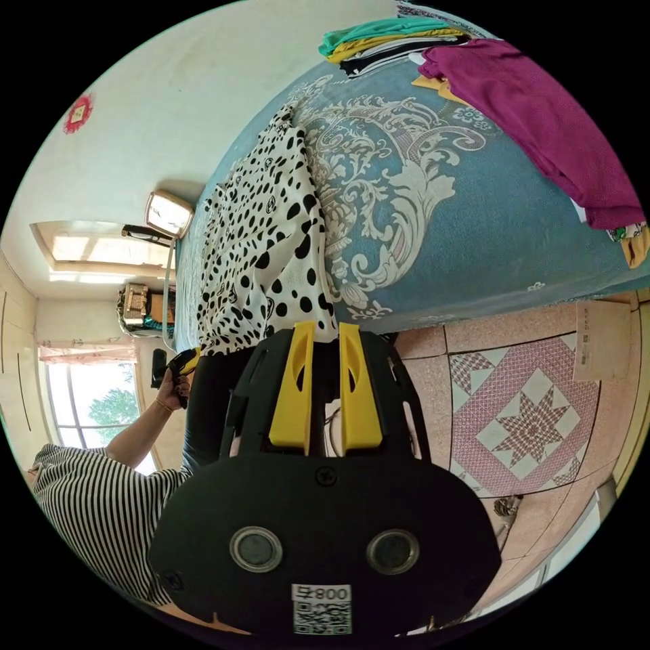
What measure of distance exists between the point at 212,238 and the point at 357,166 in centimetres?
83.5

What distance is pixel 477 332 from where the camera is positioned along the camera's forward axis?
722 millimetres

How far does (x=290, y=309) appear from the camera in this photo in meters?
0.36

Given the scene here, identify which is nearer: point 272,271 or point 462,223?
point 462,223

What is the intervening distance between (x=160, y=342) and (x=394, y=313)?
15.939 feet

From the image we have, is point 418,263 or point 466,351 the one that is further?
point 466,351

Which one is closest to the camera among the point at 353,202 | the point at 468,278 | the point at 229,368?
the point at 468,278

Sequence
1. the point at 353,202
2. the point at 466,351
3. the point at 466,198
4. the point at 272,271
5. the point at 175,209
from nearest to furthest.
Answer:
the point at 466,198
the point at 353,202
the point at 272,271
the point at 466,351
the point at 175,209

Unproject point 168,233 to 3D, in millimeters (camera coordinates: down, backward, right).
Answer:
(-1016, -1435, -1658)

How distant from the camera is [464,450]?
0.72 m

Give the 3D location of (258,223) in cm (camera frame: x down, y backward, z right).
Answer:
(-29.9, -46.5, -19.0)

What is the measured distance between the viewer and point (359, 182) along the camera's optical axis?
0.846 ft

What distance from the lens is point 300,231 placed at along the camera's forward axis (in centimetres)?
32.1

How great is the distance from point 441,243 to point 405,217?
58 mm

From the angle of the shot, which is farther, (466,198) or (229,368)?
(229,368)

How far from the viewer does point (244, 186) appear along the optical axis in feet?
1.85

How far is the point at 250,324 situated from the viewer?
46.2 cm

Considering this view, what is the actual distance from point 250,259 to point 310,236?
0.835ft

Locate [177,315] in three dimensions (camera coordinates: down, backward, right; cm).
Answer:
(-14.3, -145.5, -139.8)

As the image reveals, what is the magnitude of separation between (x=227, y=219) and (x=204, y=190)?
3.571 ft

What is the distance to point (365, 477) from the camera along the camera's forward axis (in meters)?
0.04

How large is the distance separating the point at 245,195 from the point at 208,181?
3.812 feet

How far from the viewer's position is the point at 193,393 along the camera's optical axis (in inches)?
21.26
